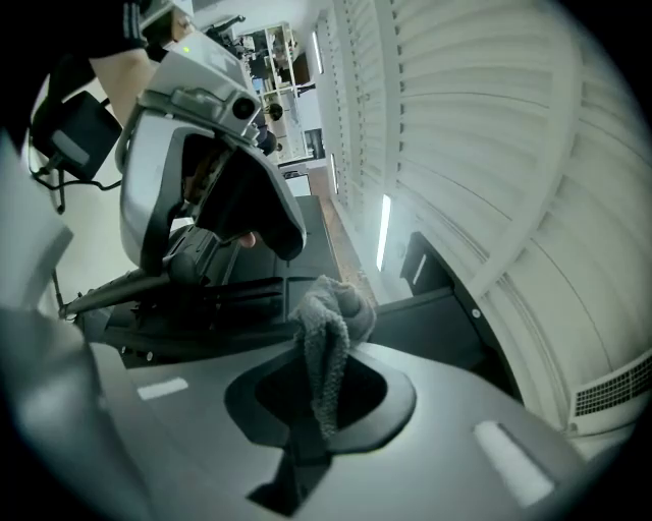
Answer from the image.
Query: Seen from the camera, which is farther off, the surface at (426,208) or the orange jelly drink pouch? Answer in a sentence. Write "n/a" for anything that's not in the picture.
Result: n/a
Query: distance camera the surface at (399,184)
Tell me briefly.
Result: Depth: 1.91 m.
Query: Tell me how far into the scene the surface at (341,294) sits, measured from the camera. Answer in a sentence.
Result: I'd say 0.11 m.
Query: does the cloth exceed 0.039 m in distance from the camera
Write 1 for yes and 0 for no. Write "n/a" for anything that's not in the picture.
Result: 1
